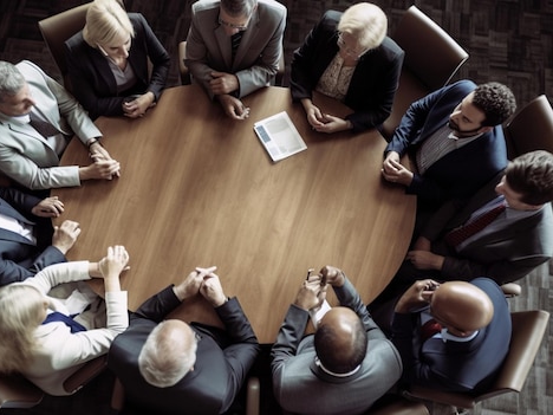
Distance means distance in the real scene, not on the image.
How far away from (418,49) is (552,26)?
1.88 m

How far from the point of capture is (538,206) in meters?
2.53

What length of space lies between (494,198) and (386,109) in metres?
0.78

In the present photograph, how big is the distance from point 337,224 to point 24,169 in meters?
1.71

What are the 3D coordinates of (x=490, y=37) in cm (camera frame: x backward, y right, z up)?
(-434, 177, 140)

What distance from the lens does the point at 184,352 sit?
214cm

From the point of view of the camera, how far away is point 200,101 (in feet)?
9.84

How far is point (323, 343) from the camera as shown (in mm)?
2185

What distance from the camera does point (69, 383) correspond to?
2.51m

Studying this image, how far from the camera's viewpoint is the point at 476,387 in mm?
2506

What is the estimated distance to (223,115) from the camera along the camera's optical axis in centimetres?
297

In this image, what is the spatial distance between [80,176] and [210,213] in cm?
73

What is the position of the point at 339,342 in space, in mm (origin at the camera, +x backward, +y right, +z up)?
(-2157, 261, -557)

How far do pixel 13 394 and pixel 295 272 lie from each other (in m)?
1.44

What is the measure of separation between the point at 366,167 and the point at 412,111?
0.49 metres

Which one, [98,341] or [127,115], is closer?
[98,341]

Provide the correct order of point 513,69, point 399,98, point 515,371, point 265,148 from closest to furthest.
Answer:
point 515,371
point 265,148
point 399,98
point 513,69

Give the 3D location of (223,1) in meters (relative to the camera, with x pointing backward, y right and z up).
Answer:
(-2.68, -0.27, 1.06)

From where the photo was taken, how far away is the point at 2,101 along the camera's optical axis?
2514mm

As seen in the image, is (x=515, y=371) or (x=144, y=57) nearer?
(x=515, y=371)

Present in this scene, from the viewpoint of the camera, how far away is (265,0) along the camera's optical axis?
2925 mm

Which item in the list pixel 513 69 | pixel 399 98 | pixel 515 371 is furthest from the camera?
pixel 513 69

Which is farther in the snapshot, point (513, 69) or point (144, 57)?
point (513, 69)
